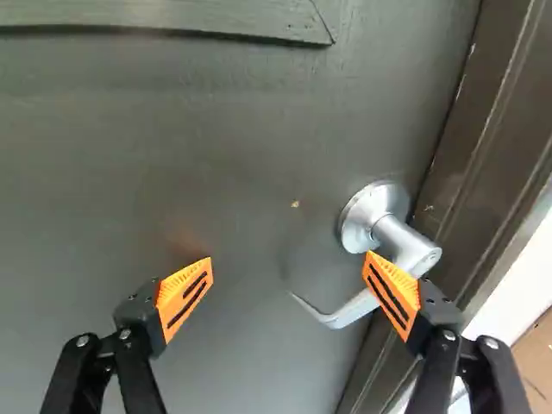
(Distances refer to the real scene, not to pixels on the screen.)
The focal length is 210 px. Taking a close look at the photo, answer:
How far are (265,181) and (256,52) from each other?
80mm

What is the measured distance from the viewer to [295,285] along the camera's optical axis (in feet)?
0.752

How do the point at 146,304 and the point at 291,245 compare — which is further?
the point at 291,245

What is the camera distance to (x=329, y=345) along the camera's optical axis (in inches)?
12.98

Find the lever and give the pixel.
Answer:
(348, 313)

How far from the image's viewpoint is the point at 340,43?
13.2 cm

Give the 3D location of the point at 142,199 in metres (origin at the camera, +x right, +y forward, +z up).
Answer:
(-0.091, 0.134, 0.010)

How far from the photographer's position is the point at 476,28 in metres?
0.159

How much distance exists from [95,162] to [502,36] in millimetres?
298

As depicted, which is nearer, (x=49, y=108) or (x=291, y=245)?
(x=49, y=108)

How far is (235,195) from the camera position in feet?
0.511

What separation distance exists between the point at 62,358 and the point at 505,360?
204 millimetres

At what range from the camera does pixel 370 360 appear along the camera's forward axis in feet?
1.200

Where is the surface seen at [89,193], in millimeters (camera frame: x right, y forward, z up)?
(-115, 122, 13)

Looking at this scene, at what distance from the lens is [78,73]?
96mm

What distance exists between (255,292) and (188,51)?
19.8 cm

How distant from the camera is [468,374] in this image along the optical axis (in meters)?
0.101
